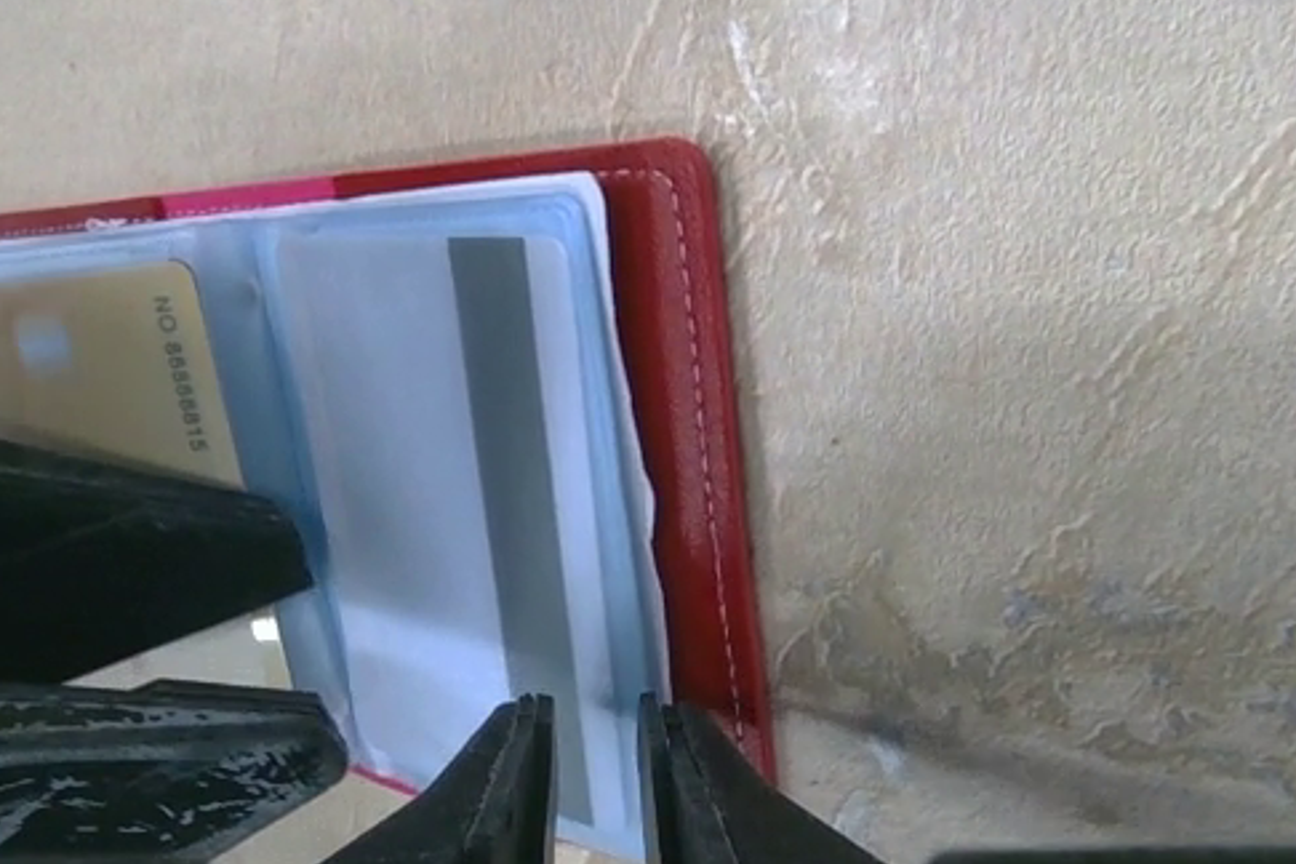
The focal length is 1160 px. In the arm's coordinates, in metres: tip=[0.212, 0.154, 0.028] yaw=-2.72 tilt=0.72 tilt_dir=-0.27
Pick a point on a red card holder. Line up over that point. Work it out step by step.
Red card holder: pixel (662, 193)
Spot straight below the gripper: (688, 678)
Offset right in the image ≈ -0.001 m
Offset up in the image ≈ 0.068 m
Image right, in the arm's axes = (cos(yaw), sin(yaw)) = (cos(-2.72), sin(-2.72)) = (-0.912, -0.409)
Image up, in the arm's axes = (-sin(yaw), cos(yaw)) = (0.409, -0.912)
Move = offset right · image right + offset up · image up = -0.001 · (-0.912, -0.409) + 0.068 · (0.409, -0.912) = (0.029, -0.062) m
Goal = tip + move = (0.212, 0.154) + (0.029, -0.062) = (0.241, 0.092) m
Length of the move = √(0.029² + (-0.062)²) = 0.068 m
Lined up before moving (within 0.02 m)? 0.068 ≥ 0.02, so no
